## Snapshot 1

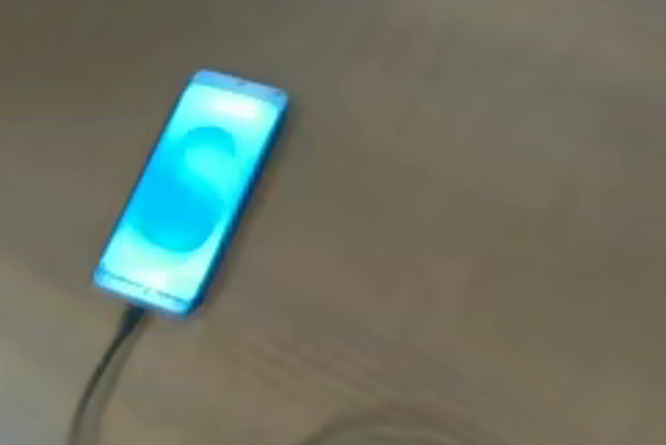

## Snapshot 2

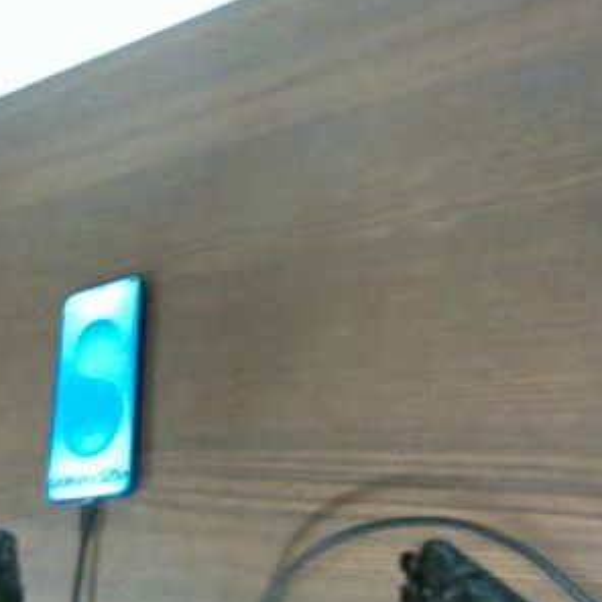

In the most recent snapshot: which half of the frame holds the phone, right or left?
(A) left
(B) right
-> (A) left
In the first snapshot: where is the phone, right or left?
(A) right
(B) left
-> (B) left
